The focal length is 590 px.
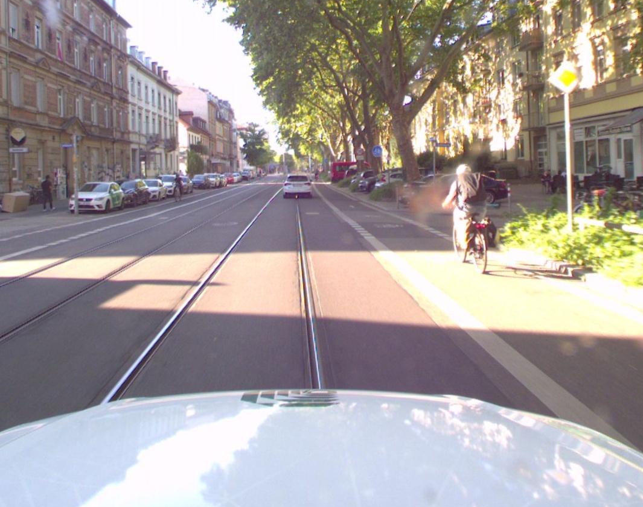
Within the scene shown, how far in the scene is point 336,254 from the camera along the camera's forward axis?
10873mm

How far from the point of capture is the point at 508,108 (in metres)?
46.2

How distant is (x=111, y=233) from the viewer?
16.2m

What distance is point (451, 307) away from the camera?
6778 millimetres

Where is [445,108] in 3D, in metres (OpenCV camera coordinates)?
(13.45, -15.85, 64.03)

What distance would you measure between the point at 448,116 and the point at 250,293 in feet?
198

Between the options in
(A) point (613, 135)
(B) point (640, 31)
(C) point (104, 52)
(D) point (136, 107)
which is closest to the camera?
(B) point (640, 31)

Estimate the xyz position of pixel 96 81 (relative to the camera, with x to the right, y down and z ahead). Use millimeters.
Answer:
(-17401, -13016, 42466)

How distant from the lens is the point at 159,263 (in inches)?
400

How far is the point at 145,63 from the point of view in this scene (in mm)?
60296

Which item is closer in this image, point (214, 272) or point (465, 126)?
point (214, 272)

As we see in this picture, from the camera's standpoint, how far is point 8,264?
34.8 feet

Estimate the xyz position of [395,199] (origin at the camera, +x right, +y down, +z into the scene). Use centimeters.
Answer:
(367, -281, 3036)

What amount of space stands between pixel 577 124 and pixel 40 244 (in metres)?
31.7

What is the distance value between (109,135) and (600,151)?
36467mm

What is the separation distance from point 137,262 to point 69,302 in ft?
10.9

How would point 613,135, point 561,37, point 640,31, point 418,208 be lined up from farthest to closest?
point 561,37 > point 613,135 > point 418,208 > point 640,31

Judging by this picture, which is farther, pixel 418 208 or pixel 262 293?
pixel 418 208

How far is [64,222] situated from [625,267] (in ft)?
64.0

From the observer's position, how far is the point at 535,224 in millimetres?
11758

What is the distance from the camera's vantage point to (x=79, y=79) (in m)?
39.2

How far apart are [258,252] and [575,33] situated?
31.3 metres
